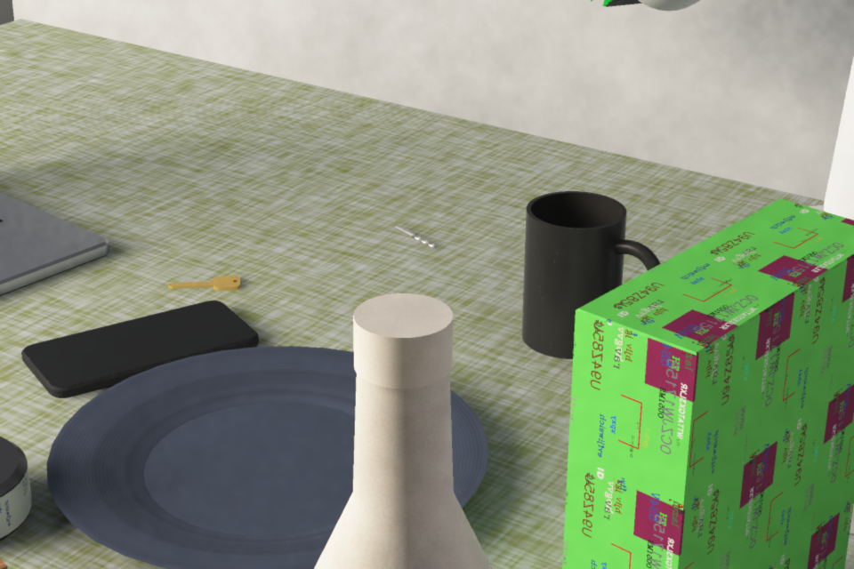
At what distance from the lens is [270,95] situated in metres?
1.595

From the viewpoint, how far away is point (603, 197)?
3.626 ft

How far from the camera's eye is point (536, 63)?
1.467m

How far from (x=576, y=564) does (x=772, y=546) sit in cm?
9.8

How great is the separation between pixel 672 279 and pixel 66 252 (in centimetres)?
65.2

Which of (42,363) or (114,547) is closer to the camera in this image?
(114,547)

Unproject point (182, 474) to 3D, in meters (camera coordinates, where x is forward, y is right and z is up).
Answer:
(0.953, -0.145, -0.113)

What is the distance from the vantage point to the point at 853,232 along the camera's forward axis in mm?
742

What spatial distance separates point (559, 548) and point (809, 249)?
10.04 inches

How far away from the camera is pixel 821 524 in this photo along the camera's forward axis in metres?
0.784

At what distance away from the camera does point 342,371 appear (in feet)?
3.452

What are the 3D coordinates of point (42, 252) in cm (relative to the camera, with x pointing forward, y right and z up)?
(122.0, -29.3, 2.4)

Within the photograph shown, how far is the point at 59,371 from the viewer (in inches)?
41.68

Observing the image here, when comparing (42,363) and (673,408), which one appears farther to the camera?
(42,363)

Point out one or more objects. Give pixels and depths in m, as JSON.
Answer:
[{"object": "plate", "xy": [227, 459], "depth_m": 0.968}, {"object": "mug", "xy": [571, 263], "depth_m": 1.065}]

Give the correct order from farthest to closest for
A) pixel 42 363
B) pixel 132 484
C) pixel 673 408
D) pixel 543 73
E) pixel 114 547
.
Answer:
pixel 543 73 → pixel 42 363 → pixel 132 484 → pixel 114 547 → pixel 673 408

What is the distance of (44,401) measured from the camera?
1.039m

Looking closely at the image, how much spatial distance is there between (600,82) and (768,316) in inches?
31.09
